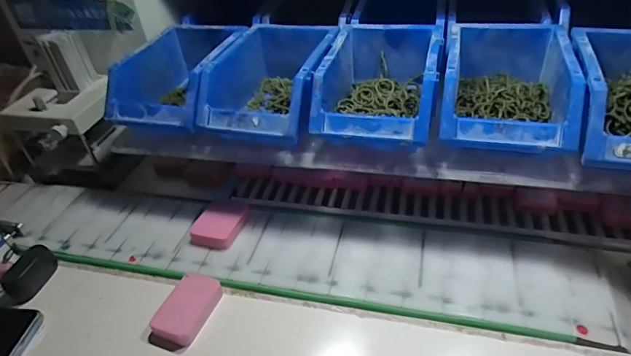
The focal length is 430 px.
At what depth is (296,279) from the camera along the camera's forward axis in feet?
1.534

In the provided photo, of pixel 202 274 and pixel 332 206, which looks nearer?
pixel 202 274

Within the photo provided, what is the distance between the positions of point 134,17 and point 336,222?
0.402m

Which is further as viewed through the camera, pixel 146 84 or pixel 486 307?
pixel 146 84

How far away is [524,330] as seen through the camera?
0.402 m

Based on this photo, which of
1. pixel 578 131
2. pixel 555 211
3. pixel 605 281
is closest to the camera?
pixel 578 131

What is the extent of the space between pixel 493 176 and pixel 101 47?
56.9 cm

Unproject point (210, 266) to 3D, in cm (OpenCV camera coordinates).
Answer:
(-11.8, 10.0, 48.8)

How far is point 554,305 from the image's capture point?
0.417 meters

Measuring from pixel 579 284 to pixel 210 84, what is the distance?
44.1 cm

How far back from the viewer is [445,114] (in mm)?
419

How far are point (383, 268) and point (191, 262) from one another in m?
0.221

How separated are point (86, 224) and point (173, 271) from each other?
162mm

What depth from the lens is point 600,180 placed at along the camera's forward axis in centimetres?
40.3

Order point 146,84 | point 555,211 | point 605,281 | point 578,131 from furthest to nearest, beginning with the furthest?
point 146,84 → point 555,211 → point 605,281 → point 578,131

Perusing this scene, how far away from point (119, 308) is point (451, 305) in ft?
1.129

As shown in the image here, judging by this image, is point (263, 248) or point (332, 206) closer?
point (263, 248)

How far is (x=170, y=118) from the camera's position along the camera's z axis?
48.6cm

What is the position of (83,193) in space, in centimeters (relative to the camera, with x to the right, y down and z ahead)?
(-33.3, 2.2, 61.9)

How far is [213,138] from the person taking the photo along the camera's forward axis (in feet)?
1.668

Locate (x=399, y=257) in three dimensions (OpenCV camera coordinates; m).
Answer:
(0.093, 0.088, 0.478)

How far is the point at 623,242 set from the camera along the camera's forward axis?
47.7 centimetres

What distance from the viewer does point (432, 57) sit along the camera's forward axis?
1.473 ft
